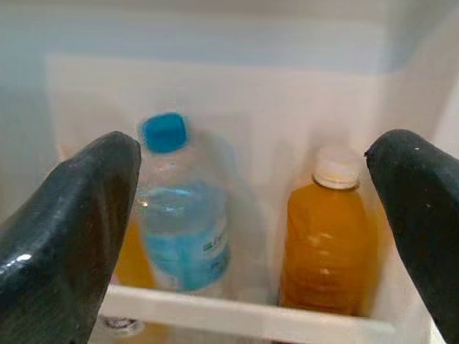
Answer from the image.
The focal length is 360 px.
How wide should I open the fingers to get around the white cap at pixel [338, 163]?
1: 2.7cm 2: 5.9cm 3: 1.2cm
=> 1
